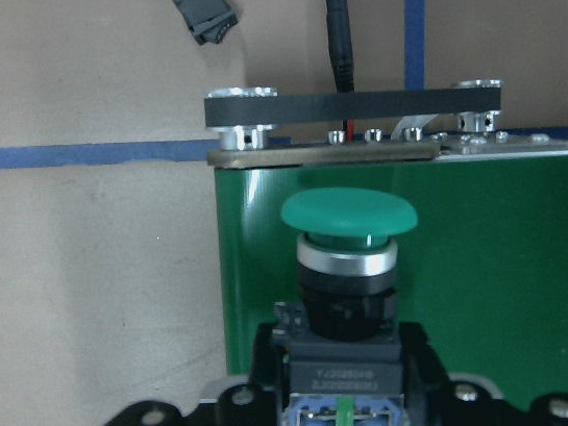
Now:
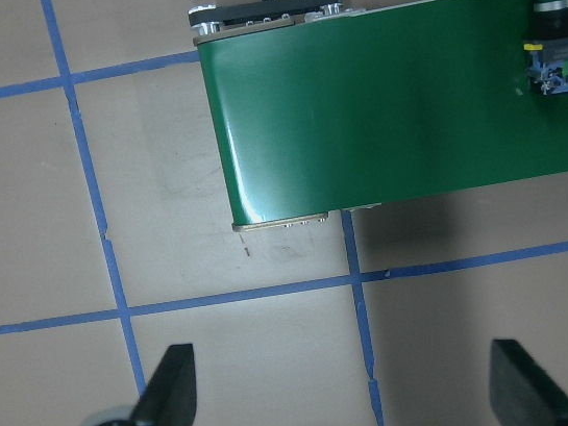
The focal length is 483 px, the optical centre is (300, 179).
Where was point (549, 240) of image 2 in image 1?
out of view
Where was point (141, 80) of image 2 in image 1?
[70, 182]
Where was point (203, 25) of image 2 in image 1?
[238, 131]
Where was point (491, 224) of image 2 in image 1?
out of view
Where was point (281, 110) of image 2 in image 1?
hidden
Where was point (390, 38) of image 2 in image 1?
out of view
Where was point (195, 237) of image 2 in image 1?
out of view
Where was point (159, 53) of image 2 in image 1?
[116, 136]
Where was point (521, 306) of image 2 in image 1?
out of view
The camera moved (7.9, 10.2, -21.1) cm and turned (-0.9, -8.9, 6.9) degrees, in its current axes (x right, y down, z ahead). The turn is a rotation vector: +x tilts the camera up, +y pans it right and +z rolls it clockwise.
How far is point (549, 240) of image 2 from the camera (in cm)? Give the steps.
In image 1: out of view, so can't triangulate
Depth ≈ 46.5 cm
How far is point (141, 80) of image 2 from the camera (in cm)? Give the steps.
In image 1: (70, 182)
Lens distortion: small
Corrected for the turn = (70, 182) rotated by (0.9, 8.9, -6.9) degrees = (158, 196)
Disparity in y = 196 - 80 = 116 px
Pixels from centre = 196 - 179 = 17 px
Depth = (focal length * move down - pixels from centre * move ahead) / disparity = (483 * 10.2 - 17 * (-21.1)) / 116 = (4926.6 - (-358.7)) / 116 = 5285.3 / 116 = 45.6 cm
